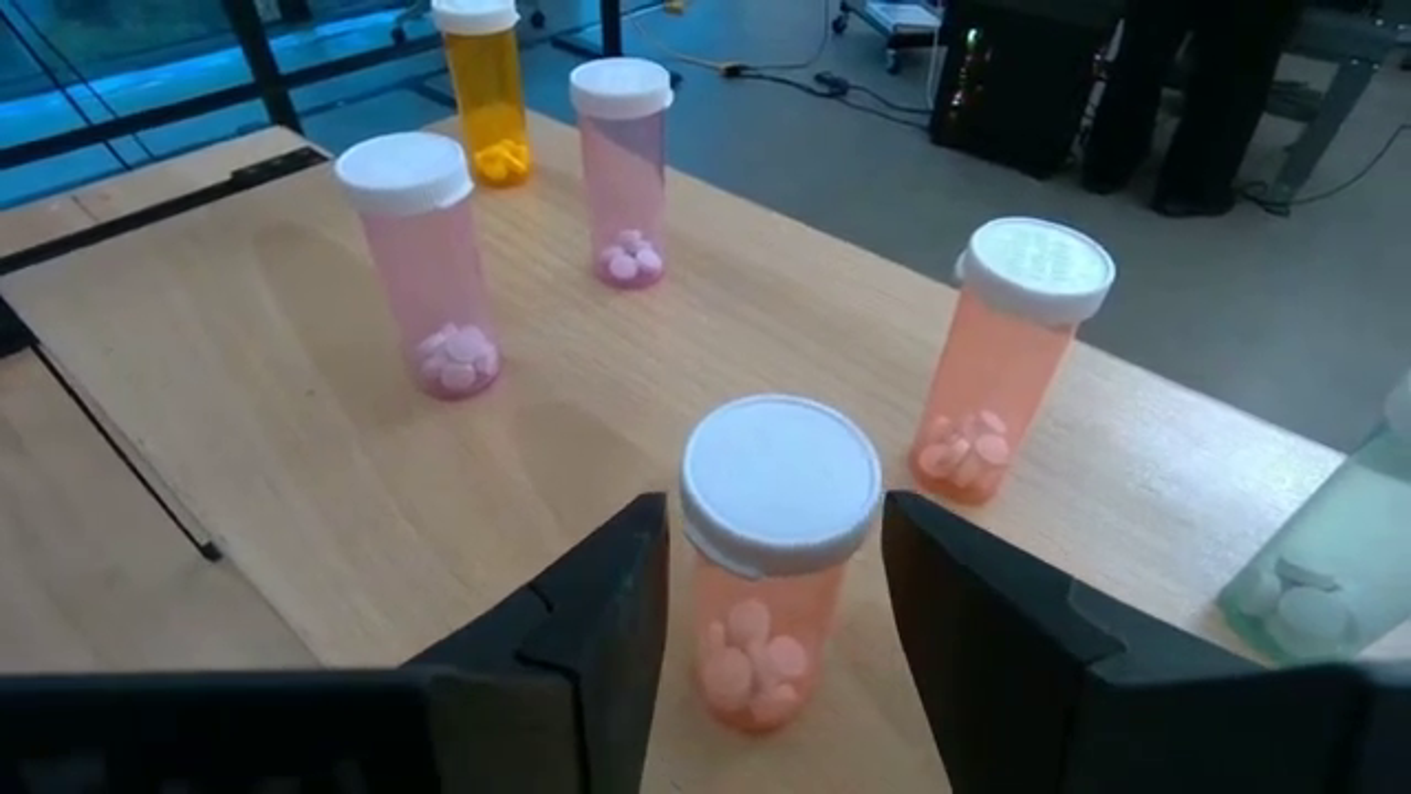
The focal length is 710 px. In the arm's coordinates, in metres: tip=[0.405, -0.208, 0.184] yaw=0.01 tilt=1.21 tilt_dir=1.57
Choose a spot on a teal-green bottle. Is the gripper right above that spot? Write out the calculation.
Teal-green bottle: pixel (1323, 578)
Where the gripper would land: (787, 517)
Offset right in the picture ≈ 0.102 m
Offset up in the picture ≈ 0.006 m (measured parallel to the ground, though from here the point appears below the landing spot)
Picture right, in the arm's axes = (cos(yaw), sin(yaw)) = (cos(0.01), sin(0.01)) = (1.000, 0.010)
Picture up, in the arm's axes = (-sin(yaw), cos(yaw)) = (-0.010, 1.000)
Move = offset right · picture right + offset up · picture up = 0.102 · (1.000, 0.010) + 0.006 · (-0.010, 1.000) = (0.102, 0.007) m
New position = tip + move = (0.405, -0.208) + (0.102, 0.007) = (0.507, -0.201) m
Length of the move = √(0.102² + 0.007²) = 0.102 m
Lined up (within 0.02 m)? 0.102 ≥ 0.02, so no
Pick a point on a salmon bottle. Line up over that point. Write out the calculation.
Salmon bottle: pixel (770, 561)
Where the gripper would land: (787, 517)
Offset right in the picture ≈ -0.004 m
Offset up in the picture ≈ -0.018 m
Picture right, in the arm's axes = (cos(yaw), sin(yaw)) = (cos(0.01), sin(0.01)) = (1.000, 0.010)
Picture up, in the arm's axes = (-sin(yaw), cos(yaw)) = (-0.010, 1.000)
Move = offset right · picture right + offset up · picture up = -0.004 · (1.000, 0.010) + (-0.018) · (-0.010, 1.000) = (-0.004, -0.018) m
New position = tip + move = (0.405, -0.208) + (-0.004, -0.018) = (0.401, -0.226) m
Length of the move = √((-0.004)² + (-0.018)²) = 0.018 m
Lined up before moving (within 0.02 m)? 0.018 < 0.02, so yes
